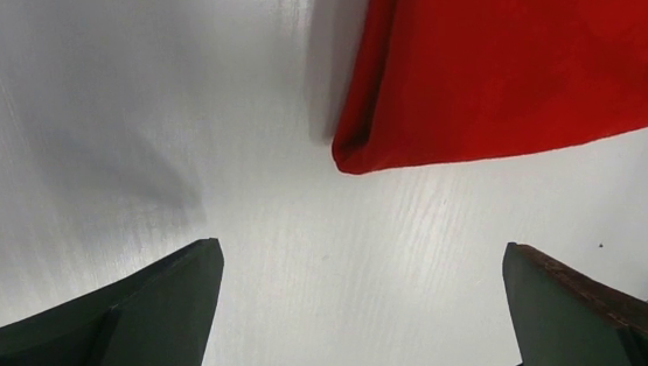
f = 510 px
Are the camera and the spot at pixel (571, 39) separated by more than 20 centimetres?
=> No.
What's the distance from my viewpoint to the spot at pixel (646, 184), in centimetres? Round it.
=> Around 29 centimetres.
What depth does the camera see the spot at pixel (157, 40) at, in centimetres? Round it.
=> The spot at pixel (157, 40) sits about 12 centimetres away.
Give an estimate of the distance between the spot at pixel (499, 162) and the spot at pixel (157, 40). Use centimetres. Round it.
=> Close to 15 centimetres.
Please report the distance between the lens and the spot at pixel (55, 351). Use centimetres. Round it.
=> 7 centimetres from the camera.
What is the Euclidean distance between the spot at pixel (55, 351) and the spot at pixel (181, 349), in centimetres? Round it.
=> Best guess: 5 centimetres.
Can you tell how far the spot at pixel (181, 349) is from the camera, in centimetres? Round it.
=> 12 centimetres, roughly.
